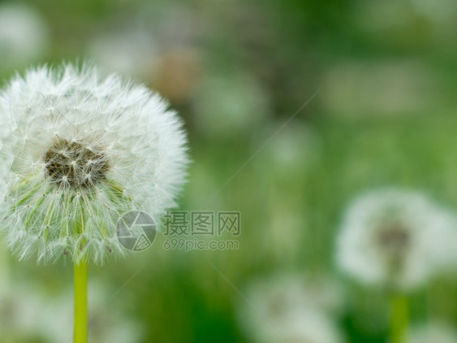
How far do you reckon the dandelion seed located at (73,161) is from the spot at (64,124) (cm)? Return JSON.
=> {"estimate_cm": 0.9}
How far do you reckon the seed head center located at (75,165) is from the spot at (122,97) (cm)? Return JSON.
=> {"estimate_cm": 1.9}
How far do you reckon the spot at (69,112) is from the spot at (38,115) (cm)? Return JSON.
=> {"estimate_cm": 0.7}
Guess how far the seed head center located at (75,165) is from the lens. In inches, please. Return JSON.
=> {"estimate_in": 8.3}
